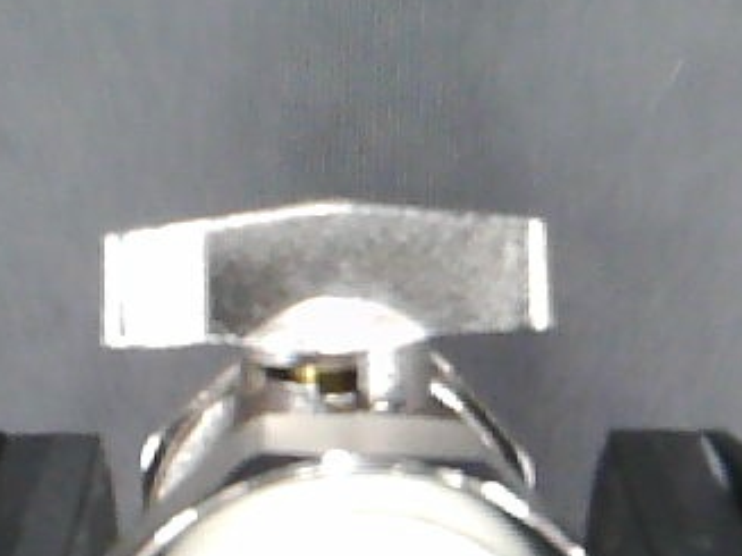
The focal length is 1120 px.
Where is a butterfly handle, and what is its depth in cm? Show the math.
Pixel: (327, 278)
Endpoints: (103, 304), (547, 254)
Size in the image = √((547 − 103)² + (304 − 254)²) = 447 px
Actual size ≈ 4.8 cm
Distance from the camera = focal length × actual size / size in the image = 1120 × 4.8 / 447 = 12.0 cm
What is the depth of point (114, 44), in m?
0.323
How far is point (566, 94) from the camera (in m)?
0.325
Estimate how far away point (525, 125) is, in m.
0.322
